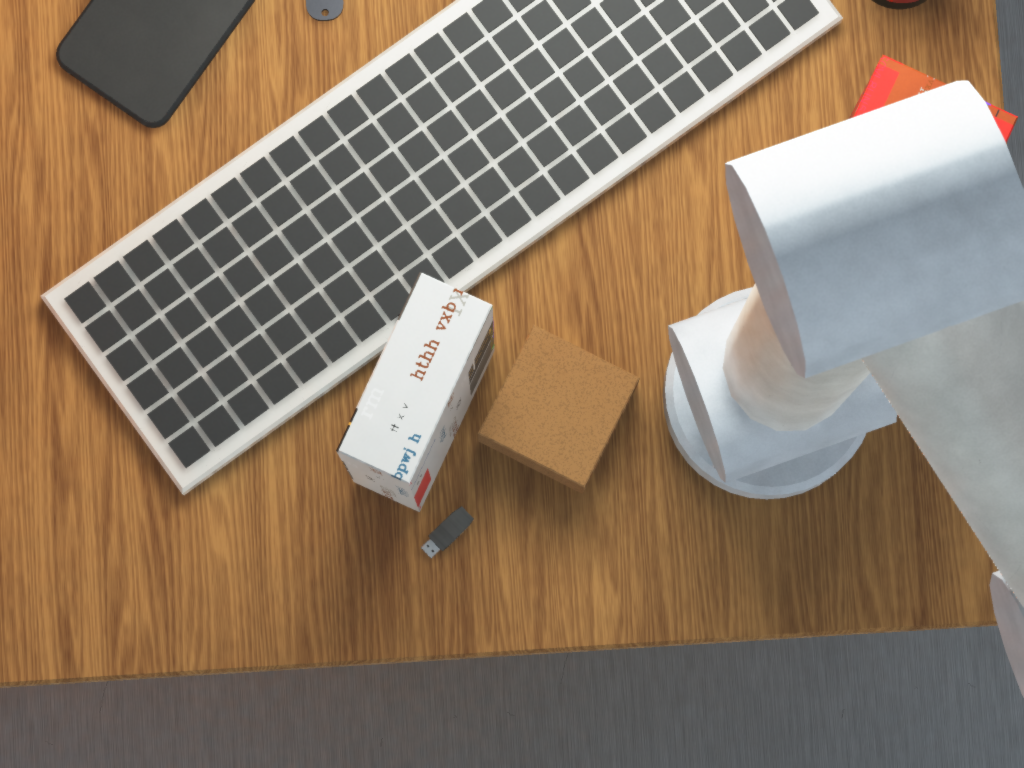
Measured across, the box located at 558,409 comes to six centimetres.
Measured in 3D, the distance from the box located at 558,409 to the keyboard located at 397,201 is fourteen centimetres.
